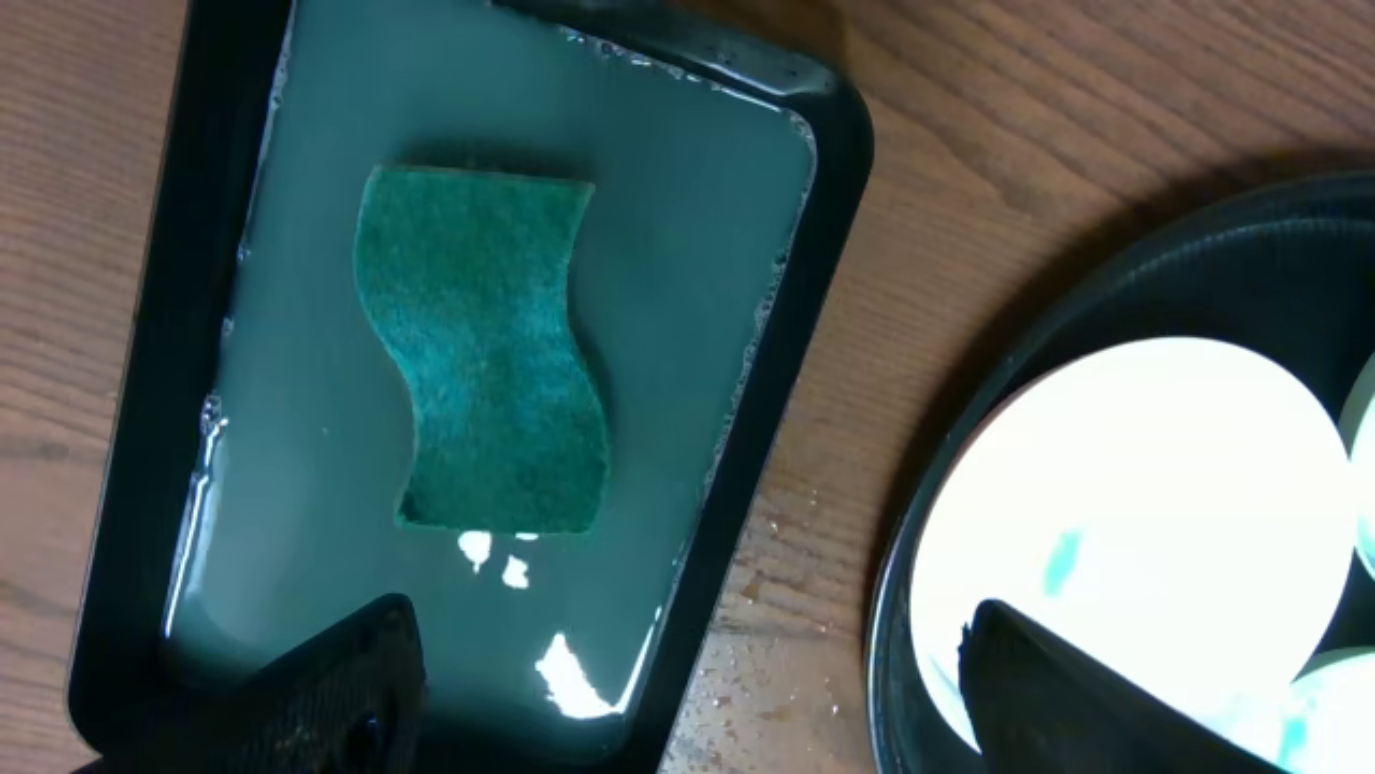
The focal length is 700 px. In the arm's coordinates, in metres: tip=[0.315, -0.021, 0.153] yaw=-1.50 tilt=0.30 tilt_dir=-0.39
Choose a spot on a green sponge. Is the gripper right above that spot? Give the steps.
Green sponge: pixel (465, 233)
Spot straight below the gripper: (628, 400)
Gap right in the picture: about -0.049 m
Gap up in the picture: about 0.057 m
Picture right, in the arm's axes = (cos(yaw), sin(yaw)) = (cos(-1.50), sin(-1.50)) = (0.071, -0.997)
Picture up, in the arm's axes = (-sin(yaw), cos(yaw)) = (0.997, 0.071)
Move = gap right * picture right + gap up * picture up = -0.049 * (0.071, -0.997) + 0.057 * (0.997, 0.071) = (0.053, 0.053) m
New position = tip + move = (0.315, -0.021) + (0.053, 0.053) = (0.368, 0.032) m
Length of the move = sqrt(0.053^2 + 0.053^2) = 0.075 m
Lined up (within 0.02 m)? 0.075 >= 0.02, so no
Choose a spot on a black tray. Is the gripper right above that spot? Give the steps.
Black tray: pixel (1253, 278)
Spot straight below the gripper: (628, 400)
Gap right in the picture: about 0.241 m
Gap up in the picture: about 0.045 m
Picture right, in the arm's axes = (cos(yaw), sin(yaw)) = (cos(-1.50), sin(-1.50)) = (0.071, -0.997)
Picture up, in the arm's axes = (-sin(yaw), cos(yaw)) = (0.997, 0.071)
Move = gap right * picture right + gap up * picture up = 0.241 * (0.071, -0.997) + 0.045 * (0.997, 0.071) = (0.062, -0.237) m
New position = tip + move = (0.315, -0.021) + (0.062, -0.237) = (0.377, -0.258) m
Length of the move = sqrt(0.062^2 + (-0.237)^2) = 0.245 m
Lined up (within 0.02 m)? 0.245 >= 0.02, so no
